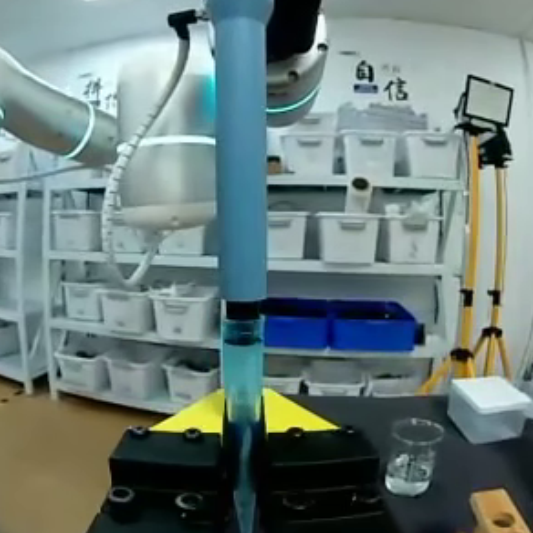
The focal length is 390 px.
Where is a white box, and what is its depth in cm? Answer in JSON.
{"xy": [345, 232], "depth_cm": 172.4}
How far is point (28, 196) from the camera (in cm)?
245.9
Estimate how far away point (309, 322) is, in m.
1.790
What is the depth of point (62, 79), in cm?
270.1
